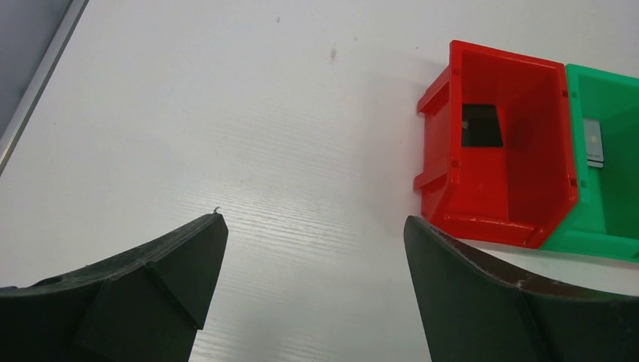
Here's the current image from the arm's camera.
[request] The red bin at (496, 182), relative to the gripper: left side or right side? Tell me briefly.
[reply] It's right for the red bin at (496, 182).
[request] How far ahead, along the approach direction, is the red bin at (496, 182) from the gripper fingers? Tell me briefly.
[reply] Roughly 14.8 cm.
